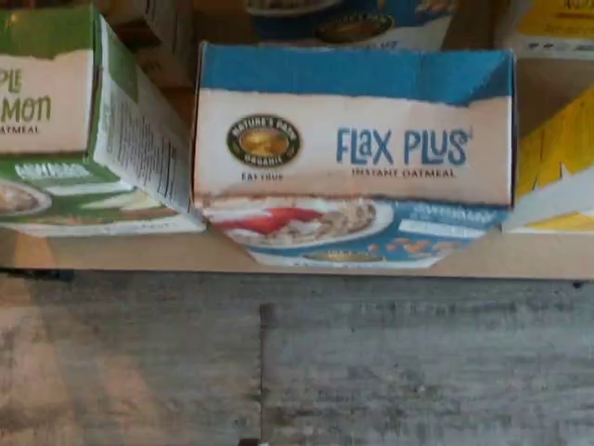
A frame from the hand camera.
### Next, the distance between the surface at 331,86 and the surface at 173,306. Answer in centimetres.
32.5 centimeters.

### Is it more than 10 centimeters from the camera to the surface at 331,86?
Yes.

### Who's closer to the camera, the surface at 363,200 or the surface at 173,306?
The surface at 363,200.

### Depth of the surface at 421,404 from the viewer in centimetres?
47.4 centimeters.

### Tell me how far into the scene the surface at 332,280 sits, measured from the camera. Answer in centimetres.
48.8 centimeters.

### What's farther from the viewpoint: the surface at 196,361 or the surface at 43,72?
The surface at 196,361.

